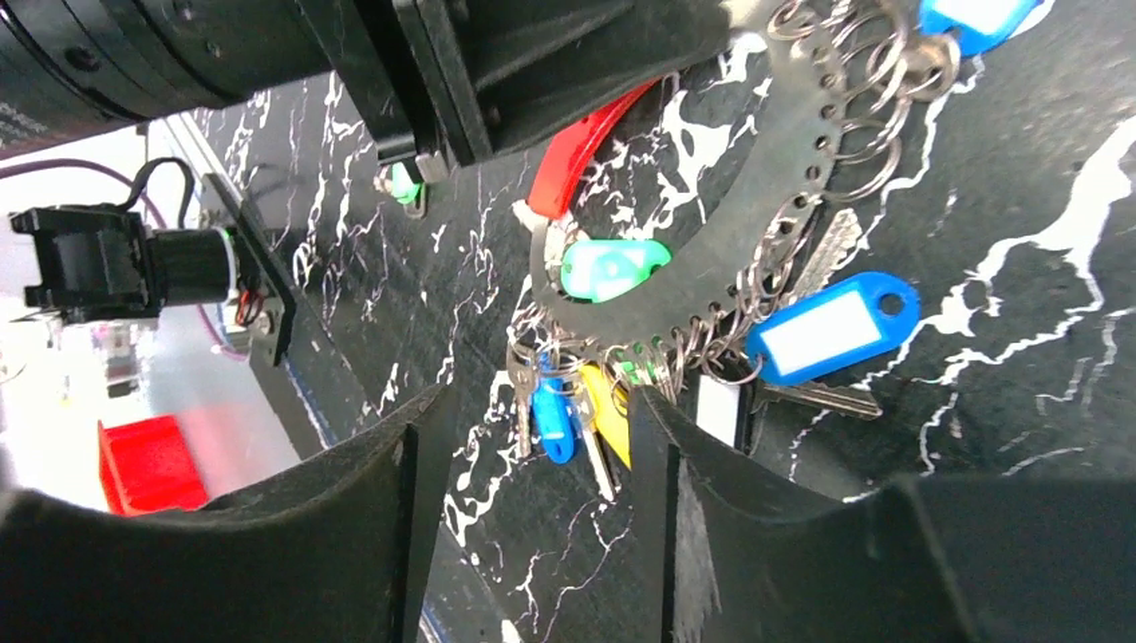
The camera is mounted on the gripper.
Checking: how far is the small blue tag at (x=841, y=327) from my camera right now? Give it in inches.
Depth: 6.2 inches.
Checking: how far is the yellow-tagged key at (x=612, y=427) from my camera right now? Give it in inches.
Depth: 8.6 inches.
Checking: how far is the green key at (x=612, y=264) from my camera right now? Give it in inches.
Depth: 8.1 inches.
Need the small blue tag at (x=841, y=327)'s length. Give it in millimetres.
I'd say 44 millimetres.
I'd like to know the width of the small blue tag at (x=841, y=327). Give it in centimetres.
roughly 2.1 centimetres
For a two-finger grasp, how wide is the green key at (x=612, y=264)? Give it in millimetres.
20 millimetres or so.
